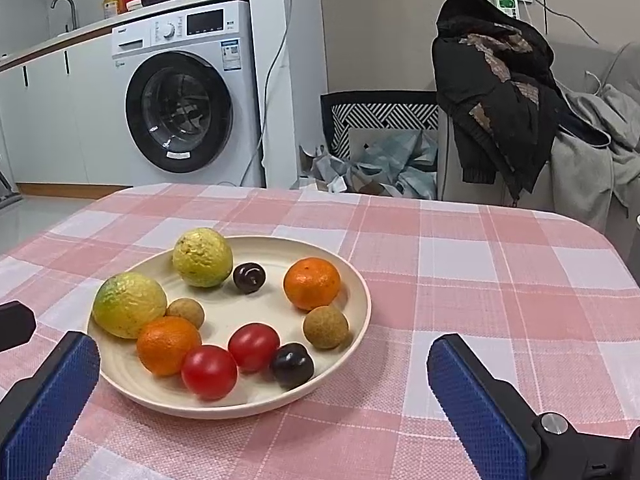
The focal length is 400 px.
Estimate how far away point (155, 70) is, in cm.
138.8
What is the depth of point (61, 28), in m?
2.174
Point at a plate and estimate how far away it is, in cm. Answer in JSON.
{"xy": [228, 307], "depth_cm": 29.9}
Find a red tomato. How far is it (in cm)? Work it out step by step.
Pixel: (253, 346)
Opposite edges: (243, 326), (267, 365)
Apparent span = sqrt((267 - 243)^2 + (365 - 326)^2) = 46 px
Physical span: about 2.7 cm
Depth = focal length * physical span / apparent span = 400 * 2.7 / 46 = 23.5 cm
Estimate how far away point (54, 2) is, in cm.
208.6
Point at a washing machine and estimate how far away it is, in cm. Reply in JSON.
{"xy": [185, 70], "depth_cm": 135.6}
